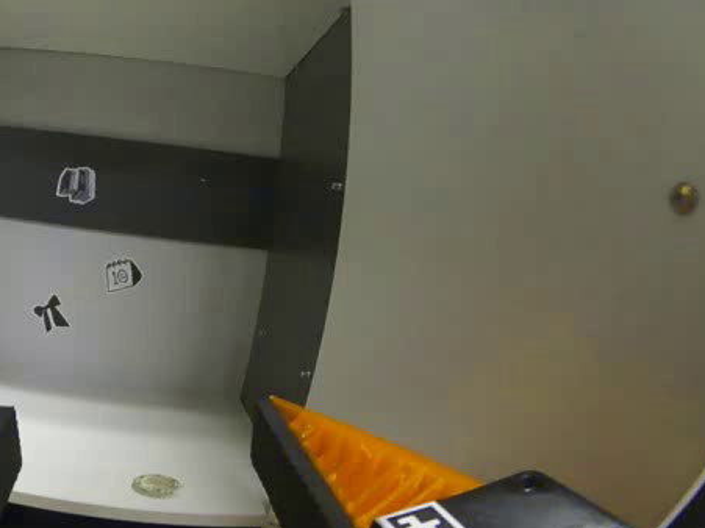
Is the cabinet shelf located at (124,456) at a shallower depth than the spot at pixel (38,224)? Reply YES or NO.
YES
Tell me the distance between the spot at pixel (86,92) and the cabinet shelf located at (124,456). (Unit: mm)
It comes to 414mm.
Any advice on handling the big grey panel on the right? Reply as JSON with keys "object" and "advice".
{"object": "large grey panel", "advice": "Approach slowly and keep contact light so the gripper doesn't scrape or bump its flat surface."}
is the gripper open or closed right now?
Open, fingers apart
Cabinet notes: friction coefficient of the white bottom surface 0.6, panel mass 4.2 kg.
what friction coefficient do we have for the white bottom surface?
The friction coefficient of the white bottom surface is 0.6.
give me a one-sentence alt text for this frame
A wrist camera view of a grey and black cabinet interior with stickers on the back, next to a large plain panel.
